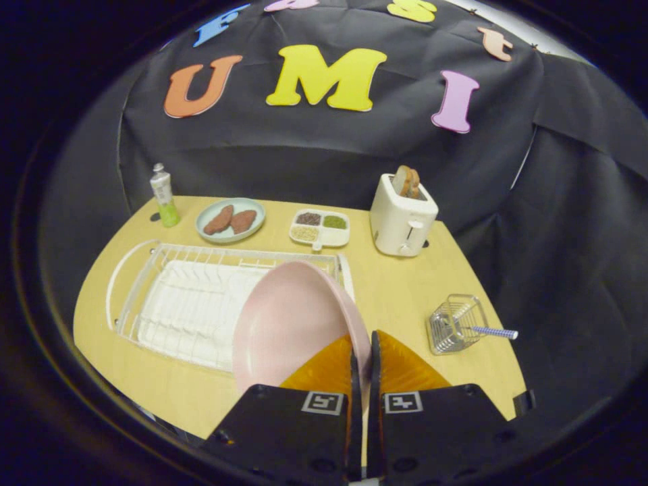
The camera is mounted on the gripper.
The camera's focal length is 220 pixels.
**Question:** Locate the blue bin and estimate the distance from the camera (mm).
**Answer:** I'd need a view that shows the blue bin, and this one doesn't.

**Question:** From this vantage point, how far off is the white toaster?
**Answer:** 467 mm

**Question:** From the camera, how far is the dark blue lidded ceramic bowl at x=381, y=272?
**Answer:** No dark blue lidded ceramic bowl in view, so I can't say.

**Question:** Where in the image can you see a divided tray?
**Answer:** x=320, y=228

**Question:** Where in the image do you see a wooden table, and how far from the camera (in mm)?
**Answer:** x=395, y=289, 455 mm

